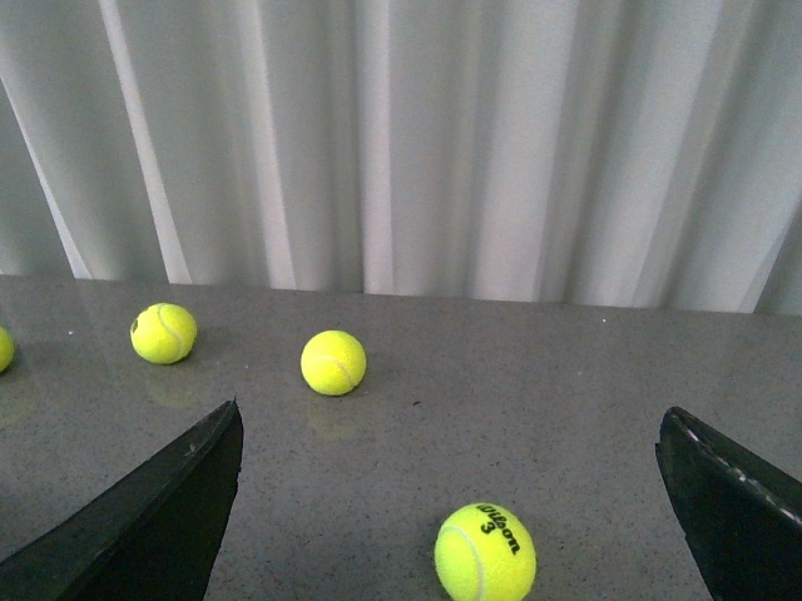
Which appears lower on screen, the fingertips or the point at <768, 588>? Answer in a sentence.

In the photo, the point at <768, 588> appears lower than the fingertips.

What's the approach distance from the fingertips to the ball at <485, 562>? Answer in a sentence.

In the pointing direction, the distance still to close between the jaws and the ball at <485, 562> is 115 millimeters.

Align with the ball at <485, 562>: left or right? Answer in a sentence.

To line up with the ball at <485, 562>, the gripper must shift right.

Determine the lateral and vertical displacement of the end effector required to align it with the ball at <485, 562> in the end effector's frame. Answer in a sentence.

To line the gripper up with the ball at <485, 562> in its own frame, it should move 45 millimeters to the right and 228 millimeters down.

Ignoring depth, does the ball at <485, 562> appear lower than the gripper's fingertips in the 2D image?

Yes.

